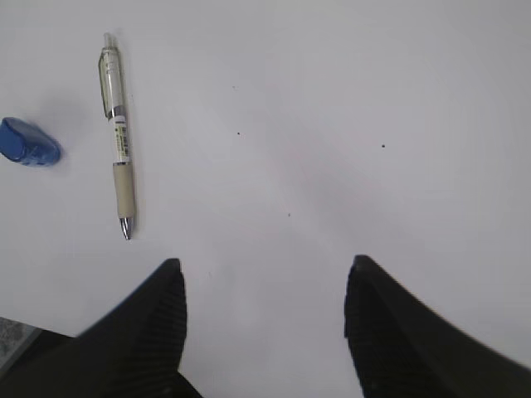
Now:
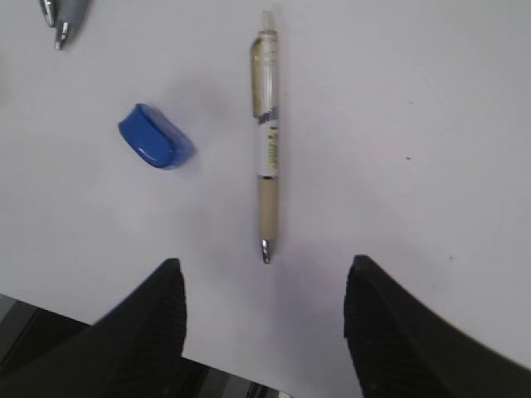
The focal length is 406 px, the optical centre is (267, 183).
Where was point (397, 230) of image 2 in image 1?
[239, 198]
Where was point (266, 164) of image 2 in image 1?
[116, 152]
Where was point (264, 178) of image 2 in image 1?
[117, 164]
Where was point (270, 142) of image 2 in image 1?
[117, 134]
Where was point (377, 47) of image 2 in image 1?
[198, 49]
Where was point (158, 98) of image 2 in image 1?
[33, 114]
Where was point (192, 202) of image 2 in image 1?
[66, 196]
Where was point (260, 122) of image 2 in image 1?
[108, 119]
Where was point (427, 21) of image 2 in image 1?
[234, 23]
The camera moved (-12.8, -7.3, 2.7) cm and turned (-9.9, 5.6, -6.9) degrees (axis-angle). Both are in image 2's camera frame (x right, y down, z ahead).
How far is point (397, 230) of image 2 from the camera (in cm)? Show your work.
Match in image 1: (239, 198)
Lens distortion: small
Without the rotation = (239, 198) rotated by (9.9, -5.6, 6.9) degrees = (201, 121)
Disparity in x = 201 - 397 = -196 px
Pixels from centre = 201 - 267 = -66 px
Depth = (focal length * move right - pixels from centre * move ahead) / disparity = (406 * (-12.8) - (-66) * 2.7) / (-196) = (-5196.8 - (-178.2)) / (-196) = -5018.6 / (-196) = 25.6 cm
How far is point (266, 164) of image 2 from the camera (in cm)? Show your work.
Match in image 1: (116, 152)
Lens distortion: small
Without the rotation = (116, 152) rotated by (9.9, -5.6, 6.9) degrees = (73, 55)
Disparity in x = 73 - 266 = -193 px
Pixels from centre = 73 - 267 = -194 px
Depth = (focal length * move right - pixels from centre * move ahead) / disparity = (406 * (-12.8) - (-194) * 2.7) / (-193) = (-5196.8 - (-523.8)) / (-193) = -4673 / (-193) = 24.2 cm
